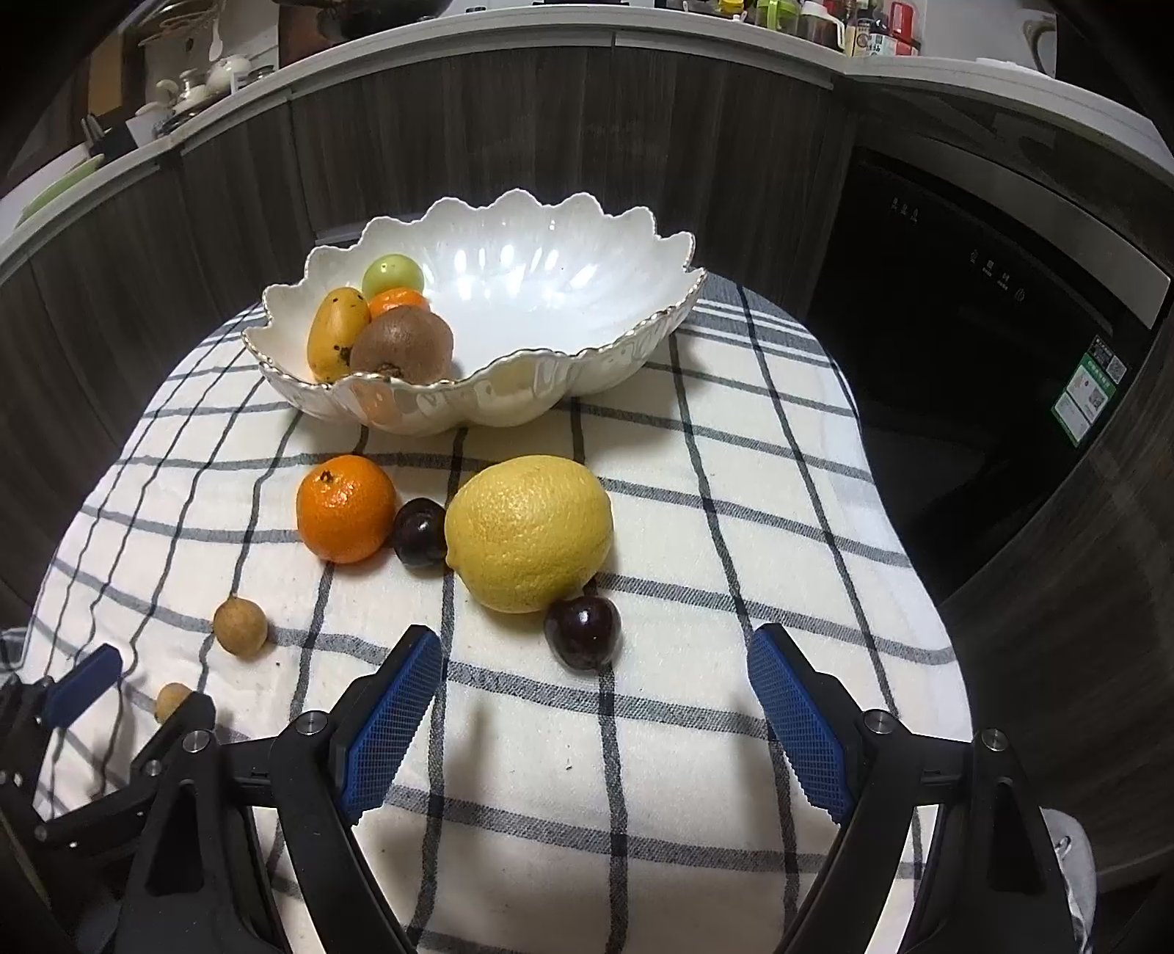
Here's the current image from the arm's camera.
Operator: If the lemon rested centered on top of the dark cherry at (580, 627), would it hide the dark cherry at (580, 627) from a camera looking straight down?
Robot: yes
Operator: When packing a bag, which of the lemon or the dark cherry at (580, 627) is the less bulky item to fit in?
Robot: the dark cherry
